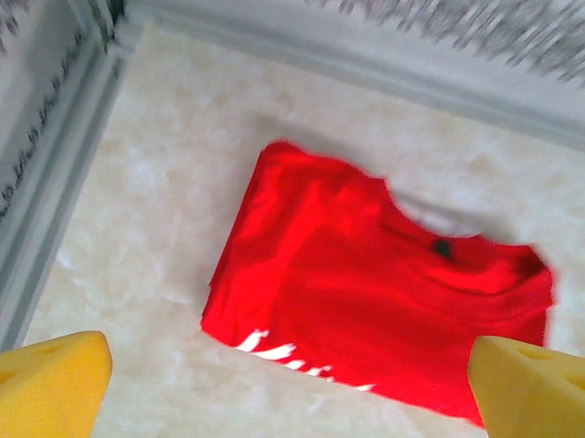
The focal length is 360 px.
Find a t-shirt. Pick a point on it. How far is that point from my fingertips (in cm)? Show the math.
Where the fingertips would meet: at (289, 353), depth ≈ 9.4 cm
T-shirt: at (365, 300), depth ≈ 27.2 cm
Ahead = object depth - fingertip depth = 27.2 - 9.4 = 17.8 cm
Right of the fingertips ≈ 5.9 cm
Down from the fingertips ≈ 2.5 cm
Total distance = √(ahead² + right² + down²) = √(17.8² + 5.9² + 2.5²) = 18.9 cm
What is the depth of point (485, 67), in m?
0.372
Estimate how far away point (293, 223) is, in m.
0.270
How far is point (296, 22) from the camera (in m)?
0.365
